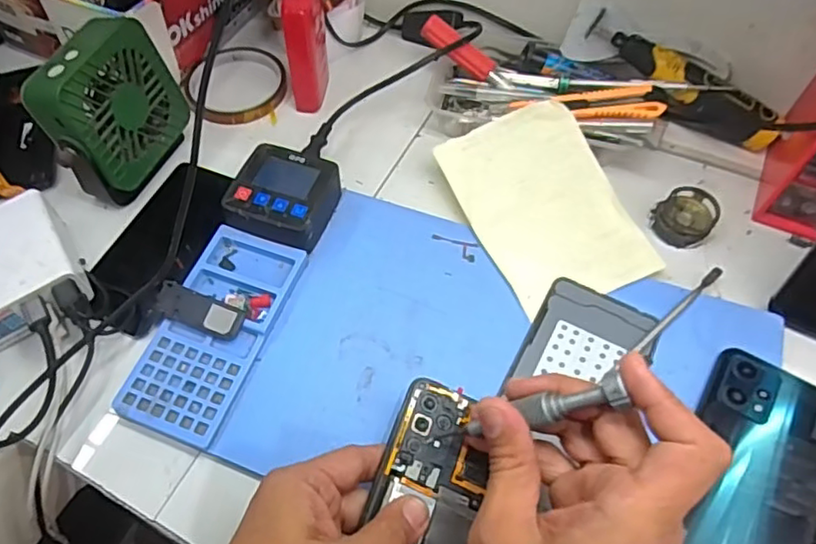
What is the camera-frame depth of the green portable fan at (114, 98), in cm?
46.2
